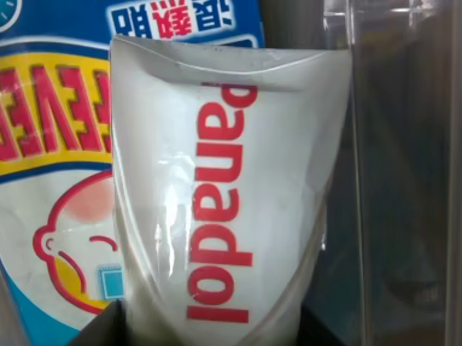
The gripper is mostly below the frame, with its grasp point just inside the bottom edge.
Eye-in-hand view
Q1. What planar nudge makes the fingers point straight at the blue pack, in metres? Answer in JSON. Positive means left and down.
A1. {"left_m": 0.058, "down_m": -0.066}

